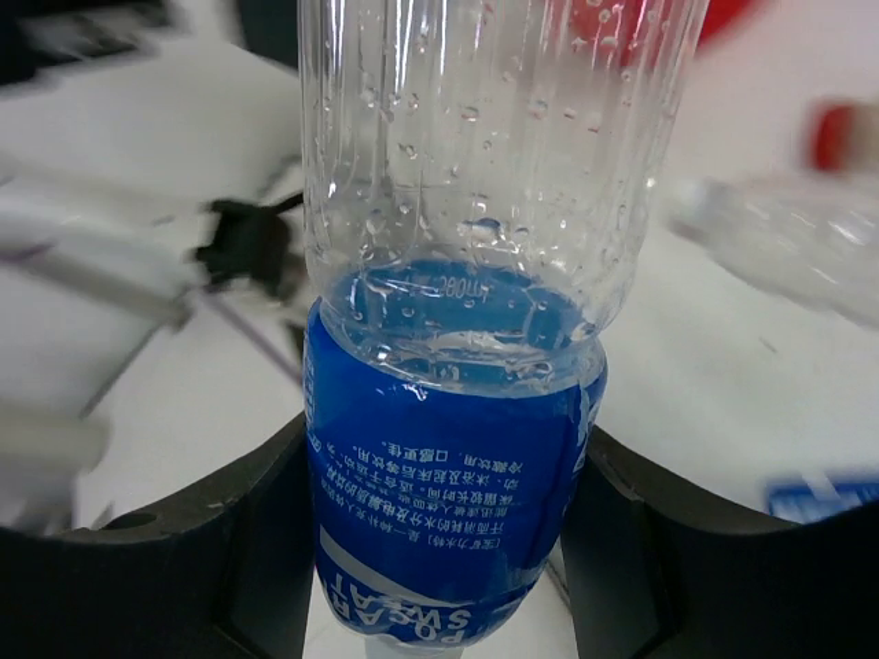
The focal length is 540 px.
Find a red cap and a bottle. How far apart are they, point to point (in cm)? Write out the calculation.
Red cap: pixel (834, 124), depth ≈ 31.1 cm
Bottle: pixel (798, 236), depth ≈ 33.3 cm
Offset in the image plane ≈ 6.2 cm
Depth offset = 33.3 − 31.1 = 2.2 cm
Straight-line distance = √(offset in the image plane² + depth offset²) = √(6.2² + 2.2²) = 6.6 cm
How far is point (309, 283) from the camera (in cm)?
49.9
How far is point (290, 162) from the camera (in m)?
0.81
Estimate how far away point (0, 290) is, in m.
0.78
